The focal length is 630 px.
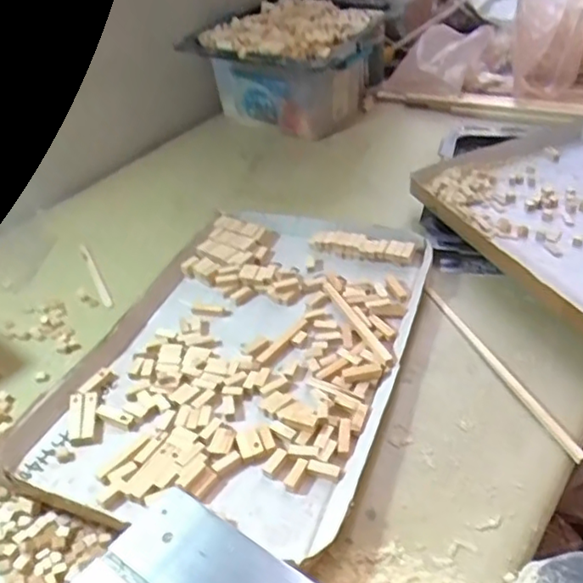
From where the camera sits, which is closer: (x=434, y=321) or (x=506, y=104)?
(x=434, y=321)

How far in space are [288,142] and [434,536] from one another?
70.1cm

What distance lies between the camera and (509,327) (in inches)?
26.71

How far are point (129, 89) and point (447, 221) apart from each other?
605 mm

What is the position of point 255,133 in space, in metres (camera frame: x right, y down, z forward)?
(-0.064, -0.277, 1.102)

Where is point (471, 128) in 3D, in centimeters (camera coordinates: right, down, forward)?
(29.9, -27.1, 103.0)

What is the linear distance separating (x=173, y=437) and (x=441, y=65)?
0.891 meters

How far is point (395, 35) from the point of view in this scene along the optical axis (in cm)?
125.3

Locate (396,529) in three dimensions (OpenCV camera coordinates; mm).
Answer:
(87, 198, 519)

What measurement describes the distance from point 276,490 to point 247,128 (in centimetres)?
74.1

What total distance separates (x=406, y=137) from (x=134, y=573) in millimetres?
829

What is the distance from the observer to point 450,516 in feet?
1.712

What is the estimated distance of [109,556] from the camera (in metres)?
0.426

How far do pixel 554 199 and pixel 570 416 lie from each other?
35.2cm

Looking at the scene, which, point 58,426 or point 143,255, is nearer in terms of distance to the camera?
point 58,426

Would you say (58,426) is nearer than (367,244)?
Yes

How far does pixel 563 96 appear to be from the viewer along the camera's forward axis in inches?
42.46

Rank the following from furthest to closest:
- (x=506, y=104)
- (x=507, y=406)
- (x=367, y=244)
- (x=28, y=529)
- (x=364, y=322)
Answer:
(x=506, y=104), (x=367, y=244), (x=364, y=322), (x=507, y=406), (x=28, y=529)

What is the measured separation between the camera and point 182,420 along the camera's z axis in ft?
1.995

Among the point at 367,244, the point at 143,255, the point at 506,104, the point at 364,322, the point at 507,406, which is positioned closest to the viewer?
the point at 507,406

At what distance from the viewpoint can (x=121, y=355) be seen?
2.287 ft

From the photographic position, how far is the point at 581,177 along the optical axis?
863 mm

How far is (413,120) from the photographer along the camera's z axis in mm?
1081
